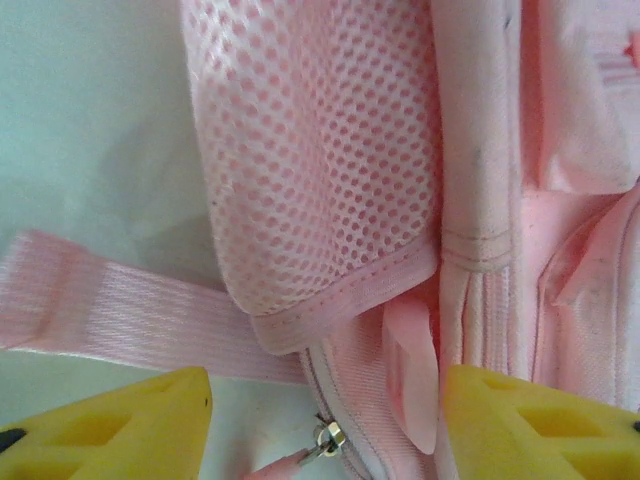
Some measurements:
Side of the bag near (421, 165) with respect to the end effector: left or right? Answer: I'd say right.
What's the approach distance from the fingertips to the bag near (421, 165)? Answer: It's 1.8 centimetres.
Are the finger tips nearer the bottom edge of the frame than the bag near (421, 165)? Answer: Yes.
